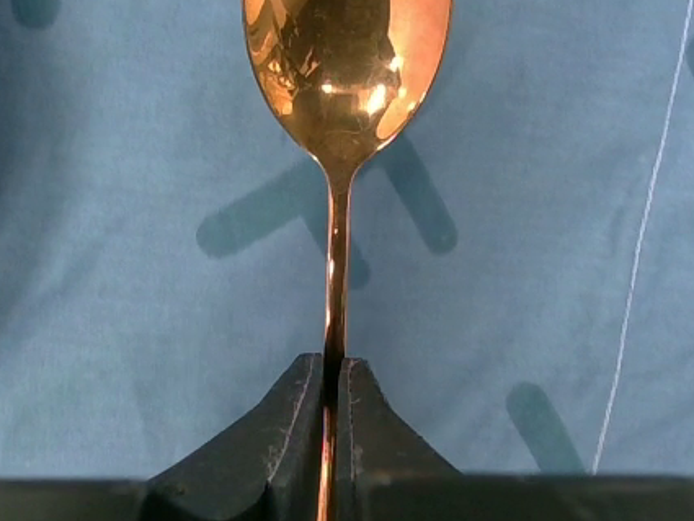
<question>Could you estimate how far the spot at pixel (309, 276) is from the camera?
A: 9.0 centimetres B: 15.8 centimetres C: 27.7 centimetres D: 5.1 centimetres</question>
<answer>B</answer>
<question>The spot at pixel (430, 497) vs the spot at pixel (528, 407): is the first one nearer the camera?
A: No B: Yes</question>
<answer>B</answer>
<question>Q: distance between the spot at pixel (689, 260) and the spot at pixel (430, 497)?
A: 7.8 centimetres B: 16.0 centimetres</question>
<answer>B</answer>
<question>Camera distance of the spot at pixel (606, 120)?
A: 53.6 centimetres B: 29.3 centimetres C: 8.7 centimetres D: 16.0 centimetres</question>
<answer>D</answer>
